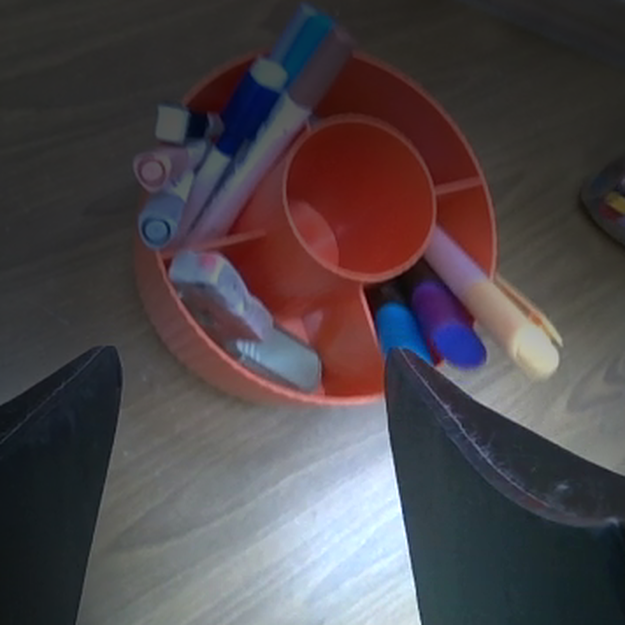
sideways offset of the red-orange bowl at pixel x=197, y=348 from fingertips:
left 2.5 cm
